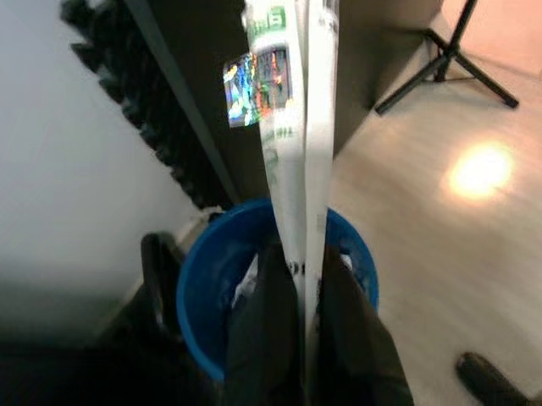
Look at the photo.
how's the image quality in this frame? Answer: It's soft and grainy, with dark areas on the left and a bright glare spot on the floor.
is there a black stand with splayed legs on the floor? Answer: Yes, at the top right.
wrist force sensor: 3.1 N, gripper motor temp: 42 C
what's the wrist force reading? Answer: 3.1 N
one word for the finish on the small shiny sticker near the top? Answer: Holographic
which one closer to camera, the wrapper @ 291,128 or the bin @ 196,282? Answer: wrapper
